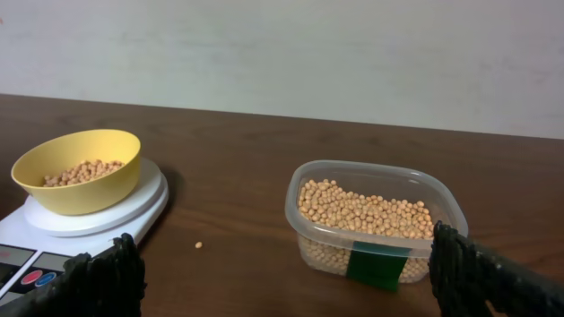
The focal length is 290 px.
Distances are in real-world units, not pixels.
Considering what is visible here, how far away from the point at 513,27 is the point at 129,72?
73.3cm

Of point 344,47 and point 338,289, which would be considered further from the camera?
point 344,47

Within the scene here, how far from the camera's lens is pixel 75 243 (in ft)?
0.926

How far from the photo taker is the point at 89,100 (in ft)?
2.209

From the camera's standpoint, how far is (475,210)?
14.88 inches

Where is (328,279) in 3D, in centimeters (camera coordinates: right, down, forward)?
(4.5, 11.8, 28.3)

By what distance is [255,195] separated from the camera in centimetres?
39.2

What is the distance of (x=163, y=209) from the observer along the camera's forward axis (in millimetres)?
362

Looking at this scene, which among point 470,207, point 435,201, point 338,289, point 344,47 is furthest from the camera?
point 344,47

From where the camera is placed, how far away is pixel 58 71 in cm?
64.5

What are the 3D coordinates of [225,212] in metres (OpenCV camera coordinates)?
(-0.070, 0.067, 0.361)

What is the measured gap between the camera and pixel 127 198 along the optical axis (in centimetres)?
31.7

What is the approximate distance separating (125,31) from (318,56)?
39.1 cm

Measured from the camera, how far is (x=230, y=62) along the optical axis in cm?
58.2

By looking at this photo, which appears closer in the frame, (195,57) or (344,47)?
(344,47)

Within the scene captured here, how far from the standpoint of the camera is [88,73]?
0.639 metres

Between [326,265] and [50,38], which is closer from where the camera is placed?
[326,265]

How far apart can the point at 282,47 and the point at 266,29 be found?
0.140 ft

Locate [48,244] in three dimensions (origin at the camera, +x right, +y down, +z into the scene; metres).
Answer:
(-0.229, 0.084, 0.281)

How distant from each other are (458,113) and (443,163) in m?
0.158

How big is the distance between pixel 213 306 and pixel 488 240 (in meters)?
0.308

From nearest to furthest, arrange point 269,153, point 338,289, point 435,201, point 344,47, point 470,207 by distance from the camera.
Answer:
point 338,289 < point 435,201 < point 470,207 < point 269,153 < point 344,47

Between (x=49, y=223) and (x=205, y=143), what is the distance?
0.857 feet
